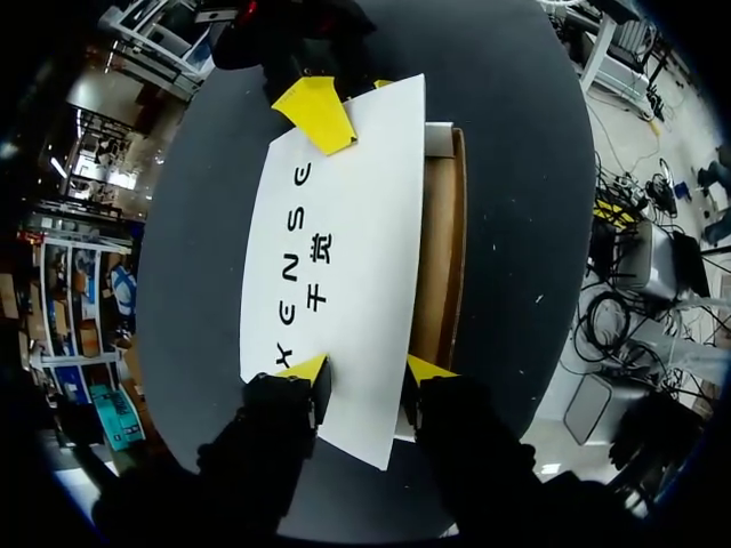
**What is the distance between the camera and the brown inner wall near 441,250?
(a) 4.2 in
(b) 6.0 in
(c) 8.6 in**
b

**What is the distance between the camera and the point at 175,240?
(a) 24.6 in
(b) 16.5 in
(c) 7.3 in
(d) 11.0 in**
d

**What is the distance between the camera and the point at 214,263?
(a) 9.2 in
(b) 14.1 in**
a

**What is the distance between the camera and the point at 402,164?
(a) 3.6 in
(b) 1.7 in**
a

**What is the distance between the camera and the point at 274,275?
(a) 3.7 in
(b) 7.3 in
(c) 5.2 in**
c

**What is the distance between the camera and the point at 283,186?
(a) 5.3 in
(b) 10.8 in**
a

